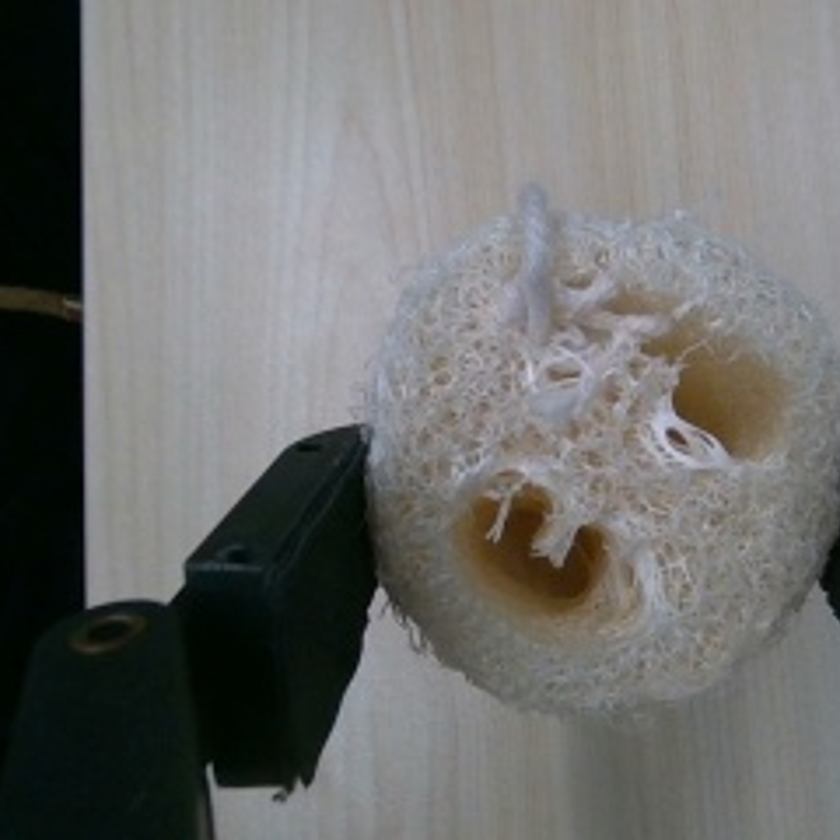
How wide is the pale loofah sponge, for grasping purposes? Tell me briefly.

The estimated width of the pale loofah sponge is 0.056 m.

